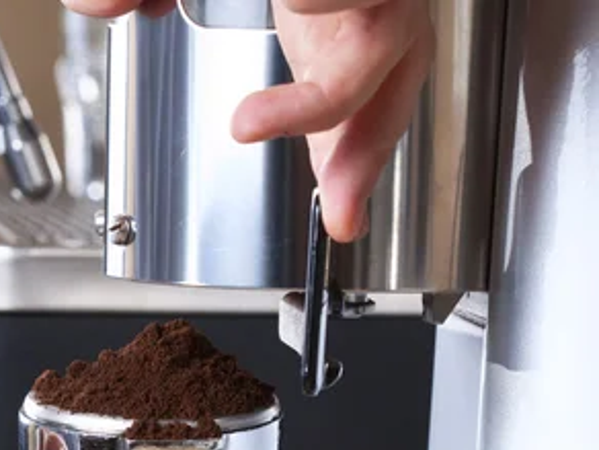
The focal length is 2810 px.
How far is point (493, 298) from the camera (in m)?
0.750
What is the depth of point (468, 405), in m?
0.773
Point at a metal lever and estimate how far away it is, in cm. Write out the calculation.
Pixel: (312, 311)
Edges: (310, 395), (314, 190)
Size in the image = sqrt((314 - 310)^2 + (395 - 190)^2) = 205 px
True size ≈ 5.4 cm
Distance from the camera = focal length * true size / size in the image = 2810 * 5.4 / 205 = 74.0 cm
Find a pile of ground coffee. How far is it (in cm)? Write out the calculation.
Pixel: (158, 385)
Edges: (35, 385), (273, 389)
Size in the image = sqrt((273 - 35)^2 + (389 - 385)^2) = 238 px
True size ≈ 6.4 cm
Distance from the camera = focal length * true size / size in the image = 2810 * 6.4 / 238 = 75.6 cm
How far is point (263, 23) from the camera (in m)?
0.724
